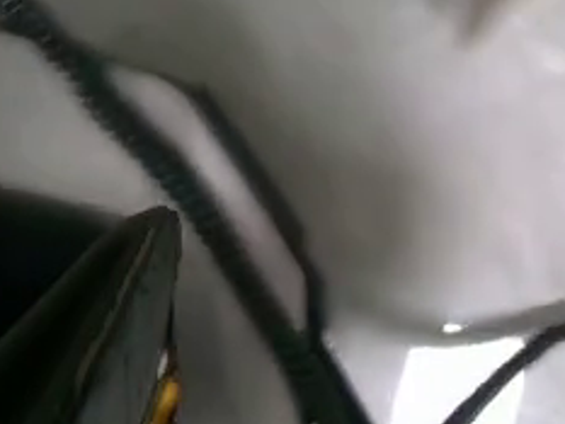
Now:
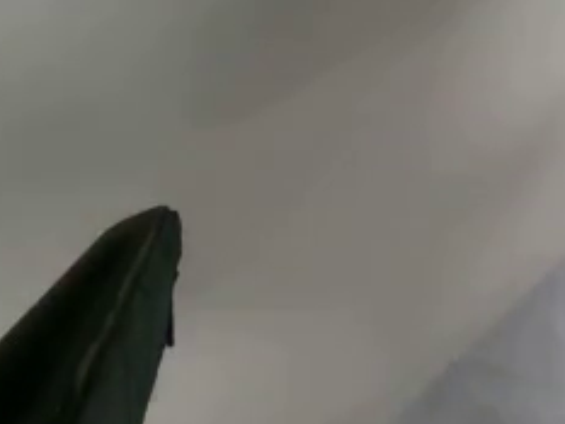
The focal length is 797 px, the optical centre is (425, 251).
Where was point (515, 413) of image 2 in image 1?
out of view
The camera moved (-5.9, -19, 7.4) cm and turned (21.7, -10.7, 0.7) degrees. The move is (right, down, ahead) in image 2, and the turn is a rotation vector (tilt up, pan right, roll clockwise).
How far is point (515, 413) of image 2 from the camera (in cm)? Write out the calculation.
In image 1: out of view, so can't triangulate
Depth ≈ 70.6 cm
